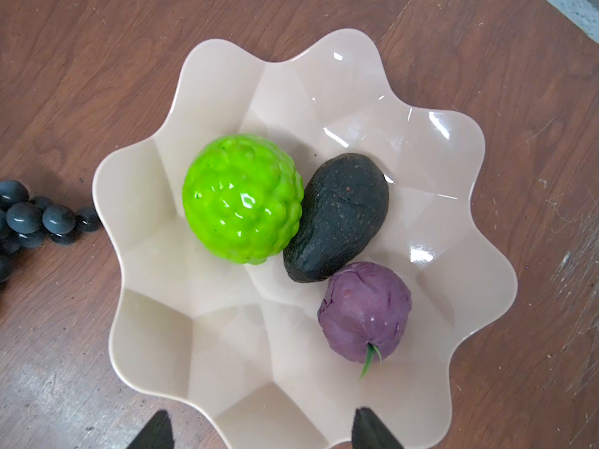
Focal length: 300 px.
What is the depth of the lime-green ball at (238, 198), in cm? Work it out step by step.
Physical size: about 6.9 cm
Edges: (182, 193), (300, 204)
Apparent size = sqrt((300 - 182)^2 + (204 - 193)^2) = 119 px
Depth = focal length * physical size / apparent size = 300 * 6.9 / 119 = 17.4 cm
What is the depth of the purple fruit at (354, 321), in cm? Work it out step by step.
Physical size: about 5.7 cm
Edges: (330, 346), (399, 277)
Apparent size = sqrt((399 - 330)^2 + (346 - 277)^2) = 98 px
Depth = focal length * physical size / apparent size = 300 * 5.7 / 98 = 17.4 cm
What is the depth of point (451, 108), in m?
0.28
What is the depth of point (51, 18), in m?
0.25
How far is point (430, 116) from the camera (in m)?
0.20
